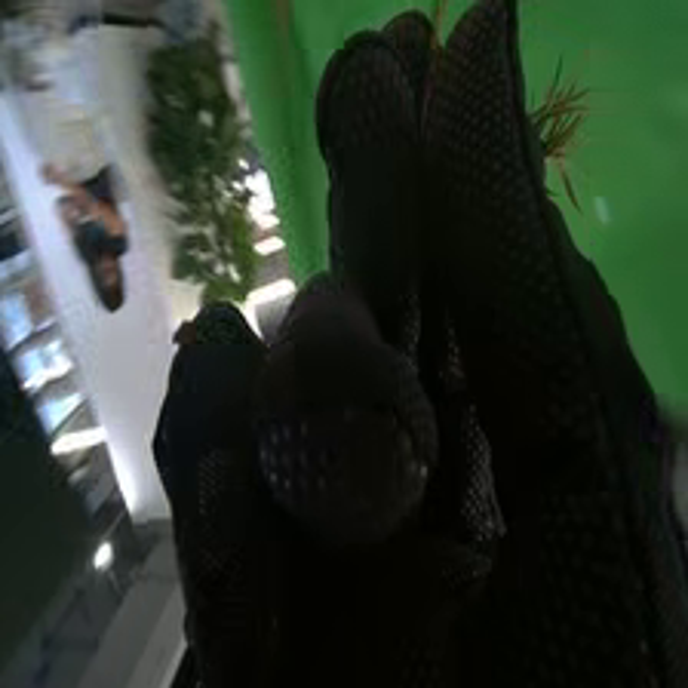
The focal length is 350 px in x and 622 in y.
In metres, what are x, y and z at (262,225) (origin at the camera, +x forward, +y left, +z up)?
(3.138, 0.765, 0.589)

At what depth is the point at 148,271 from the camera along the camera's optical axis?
111.96 inches

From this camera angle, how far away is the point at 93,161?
8.092 feet

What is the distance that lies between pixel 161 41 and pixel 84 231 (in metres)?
1.047

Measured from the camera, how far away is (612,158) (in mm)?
1135

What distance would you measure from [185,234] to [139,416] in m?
1.046

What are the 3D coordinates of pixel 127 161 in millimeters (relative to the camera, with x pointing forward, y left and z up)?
(2694, 1720, 794)

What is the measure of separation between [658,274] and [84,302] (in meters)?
3.738

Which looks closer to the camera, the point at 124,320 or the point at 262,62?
the point at 262,62

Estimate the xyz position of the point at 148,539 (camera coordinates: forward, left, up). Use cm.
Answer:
(357.5, 205.7, -115.4)

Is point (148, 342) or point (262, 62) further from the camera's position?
point (148, 342)

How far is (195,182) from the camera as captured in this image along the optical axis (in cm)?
299.3

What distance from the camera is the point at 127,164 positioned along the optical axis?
2694 millimetres

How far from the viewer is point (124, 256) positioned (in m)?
2.591

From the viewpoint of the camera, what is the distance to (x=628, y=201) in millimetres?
1157

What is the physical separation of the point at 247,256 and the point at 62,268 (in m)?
1.473

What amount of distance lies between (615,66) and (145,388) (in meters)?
3.419

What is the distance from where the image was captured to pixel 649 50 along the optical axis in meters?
1.032

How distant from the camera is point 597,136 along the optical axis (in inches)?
44.34

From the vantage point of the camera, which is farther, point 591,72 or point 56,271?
point 56,271

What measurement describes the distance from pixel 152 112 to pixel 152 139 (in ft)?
0.411
